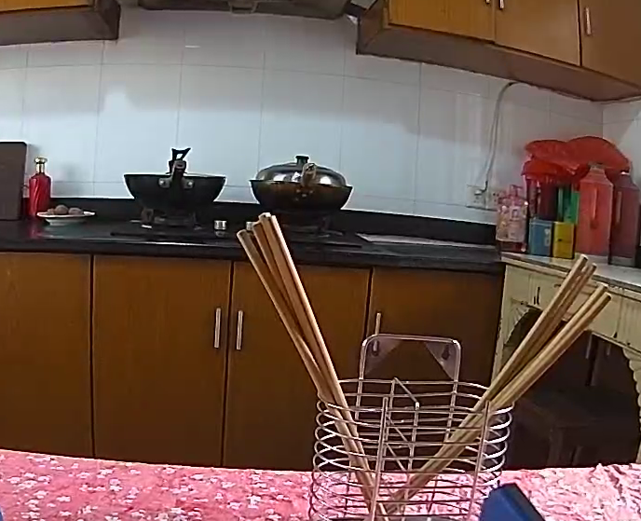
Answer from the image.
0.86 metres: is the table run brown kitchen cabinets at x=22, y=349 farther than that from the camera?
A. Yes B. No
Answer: A. Yes
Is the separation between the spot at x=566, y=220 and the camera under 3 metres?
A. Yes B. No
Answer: A. Yes
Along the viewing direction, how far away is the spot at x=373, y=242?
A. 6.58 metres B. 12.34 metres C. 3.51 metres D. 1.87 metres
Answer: D. 1.87 metres
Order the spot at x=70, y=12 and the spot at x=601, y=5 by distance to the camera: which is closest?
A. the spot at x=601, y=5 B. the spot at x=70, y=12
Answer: B. the spot at x=70, y=12
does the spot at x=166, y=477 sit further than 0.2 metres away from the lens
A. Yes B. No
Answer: A. Yes
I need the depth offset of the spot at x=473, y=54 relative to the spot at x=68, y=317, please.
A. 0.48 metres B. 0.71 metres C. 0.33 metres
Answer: A. 0.48 metres
